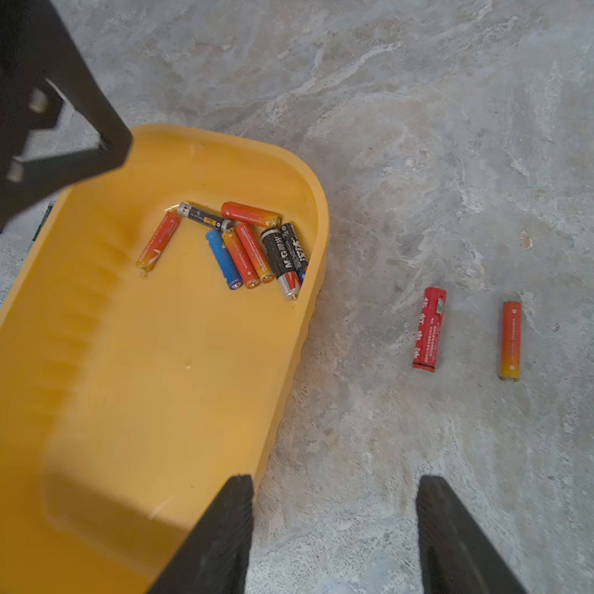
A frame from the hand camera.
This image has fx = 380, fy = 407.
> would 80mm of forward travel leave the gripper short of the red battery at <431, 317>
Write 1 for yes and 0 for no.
1
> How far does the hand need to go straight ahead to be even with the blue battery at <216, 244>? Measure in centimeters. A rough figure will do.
Estimated 19cm.
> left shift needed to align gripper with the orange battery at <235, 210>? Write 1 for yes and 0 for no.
1
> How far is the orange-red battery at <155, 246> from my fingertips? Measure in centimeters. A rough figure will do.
I'd put it at 23cm.
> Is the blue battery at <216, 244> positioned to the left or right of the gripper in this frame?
Left, that's it.
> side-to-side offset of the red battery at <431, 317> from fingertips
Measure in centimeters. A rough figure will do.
6cm right.
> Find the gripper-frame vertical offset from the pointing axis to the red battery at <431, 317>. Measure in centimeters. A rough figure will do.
It's 4cm down in the gripper's frame.
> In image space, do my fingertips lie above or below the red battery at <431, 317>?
The fingertips appear below the red battery at <431, 317> in the camera image.
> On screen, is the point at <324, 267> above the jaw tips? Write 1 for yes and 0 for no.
1.
